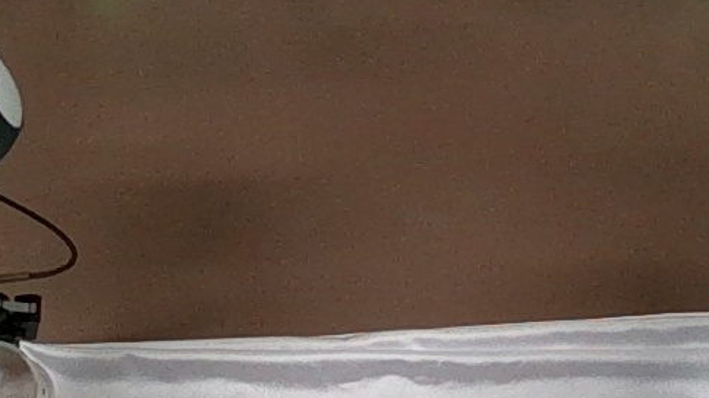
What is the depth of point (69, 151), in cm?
118.5
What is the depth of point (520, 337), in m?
1.074
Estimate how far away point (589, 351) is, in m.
1.066
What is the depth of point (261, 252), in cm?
113.7
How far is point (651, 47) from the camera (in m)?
1.227
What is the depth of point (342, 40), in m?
1.230
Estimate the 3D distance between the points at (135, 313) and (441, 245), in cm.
36.5
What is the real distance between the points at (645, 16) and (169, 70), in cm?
61.1
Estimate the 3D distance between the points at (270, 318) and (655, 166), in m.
0.495
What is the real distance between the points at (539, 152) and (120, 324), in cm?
53.6
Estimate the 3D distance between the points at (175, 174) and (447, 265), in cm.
35.2
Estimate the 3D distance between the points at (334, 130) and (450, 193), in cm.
16.7
